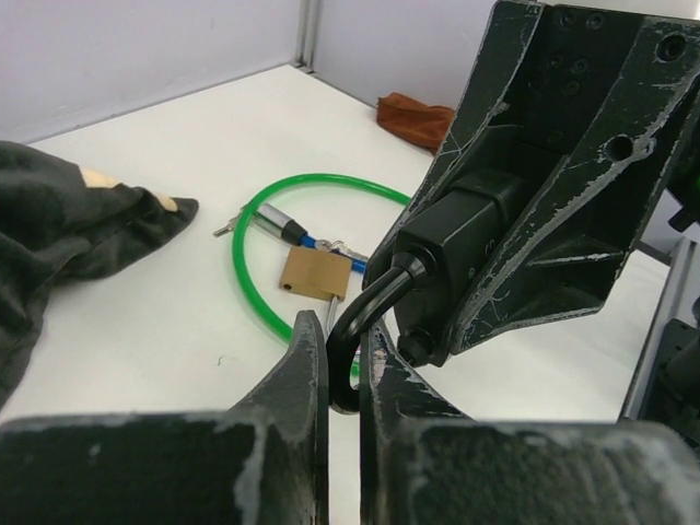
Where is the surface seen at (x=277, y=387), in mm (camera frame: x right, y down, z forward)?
(-14, 23, 89)

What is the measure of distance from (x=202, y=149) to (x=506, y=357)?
1.498ft

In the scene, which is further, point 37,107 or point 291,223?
point 37,107

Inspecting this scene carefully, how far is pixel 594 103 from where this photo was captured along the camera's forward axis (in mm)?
169

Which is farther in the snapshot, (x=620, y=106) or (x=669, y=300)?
(x=669, y=300)

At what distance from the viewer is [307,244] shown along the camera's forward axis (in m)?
0.515

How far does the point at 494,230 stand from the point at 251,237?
404 millimetres

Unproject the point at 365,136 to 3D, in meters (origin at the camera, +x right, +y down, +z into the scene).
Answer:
(0.024, -0.195, 0.728)

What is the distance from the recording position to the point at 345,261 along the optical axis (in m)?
0.497

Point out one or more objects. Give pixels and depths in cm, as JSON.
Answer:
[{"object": "brass padlock", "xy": [315, 272], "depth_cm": 48.1}]

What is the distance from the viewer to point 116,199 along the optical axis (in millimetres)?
435

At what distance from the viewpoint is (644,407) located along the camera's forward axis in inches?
17.47

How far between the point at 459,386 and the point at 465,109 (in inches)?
12.34

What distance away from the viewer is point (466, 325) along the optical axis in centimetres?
14.1

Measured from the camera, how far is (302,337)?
11.8cm

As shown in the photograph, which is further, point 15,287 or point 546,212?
point 15,287

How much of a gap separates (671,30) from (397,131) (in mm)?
612

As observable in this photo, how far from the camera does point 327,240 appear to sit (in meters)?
0.545
